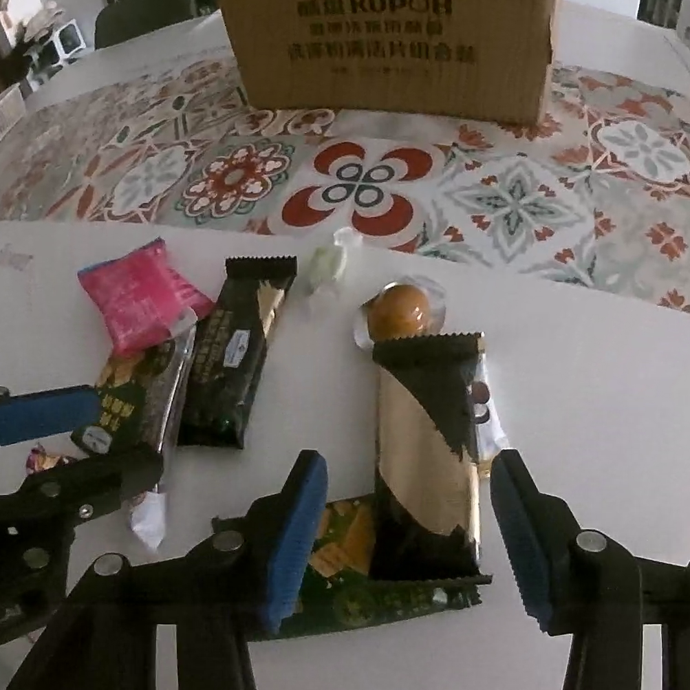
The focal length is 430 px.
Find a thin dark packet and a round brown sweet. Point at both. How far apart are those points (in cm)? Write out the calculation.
Thin dark packet: pixel (232, 339), depth ≈ 17.6 cm
Round brown sweet: pixel (400, 311), depth ≈ 17.2 cm
Difference across the image ≈ 7.5 cm
Depth difference = 17.6 - 17.2 = 0.4 cm
Distance = sqrt(difference across the image^2 + depth difference^2) = sqrt(7.5^2 + 0.4^2) = 7.5 cm
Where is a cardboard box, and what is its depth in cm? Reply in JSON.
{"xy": [400, 9], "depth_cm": 19.9}
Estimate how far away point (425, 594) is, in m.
0.123
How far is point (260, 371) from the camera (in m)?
0.172
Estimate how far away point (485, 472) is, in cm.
14.9
